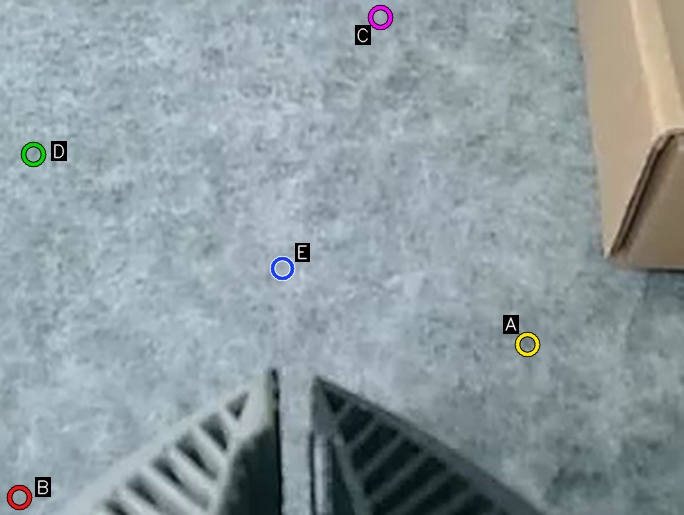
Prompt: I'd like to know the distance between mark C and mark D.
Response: 9.0 cm

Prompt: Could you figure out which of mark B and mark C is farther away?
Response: mark C

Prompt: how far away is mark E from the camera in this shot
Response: 22.2 cm

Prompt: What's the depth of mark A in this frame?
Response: 21.0 cm

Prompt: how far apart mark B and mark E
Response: 6.8 cm

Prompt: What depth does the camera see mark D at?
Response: 24.0 cm

